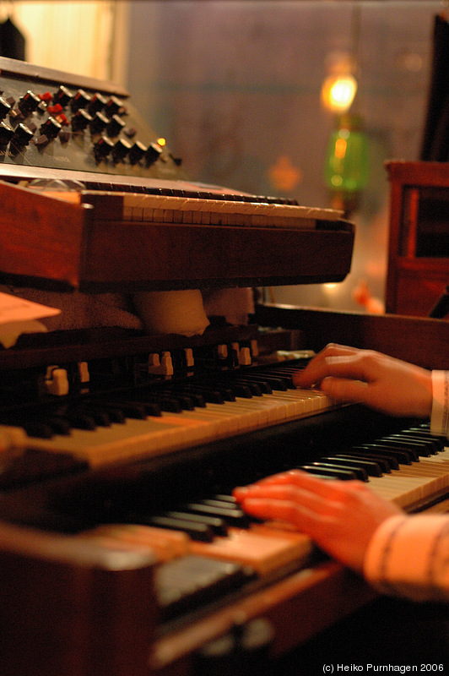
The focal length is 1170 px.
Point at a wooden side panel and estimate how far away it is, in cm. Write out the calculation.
Location: (209, 257)
Opposite edges: (85, 257), (351, 254)
Span in the image = √((351 − 85)² + (257 − 254)²) = 266 px
Actual span ≈ 38.0 cm
Depth = focal length × actual span / span in the image = 1170 × 38.0 / 266 = 167.1 cm
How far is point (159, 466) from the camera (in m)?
1.390
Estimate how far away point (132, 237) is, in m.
1.517
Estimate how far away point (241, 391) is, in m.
1.721
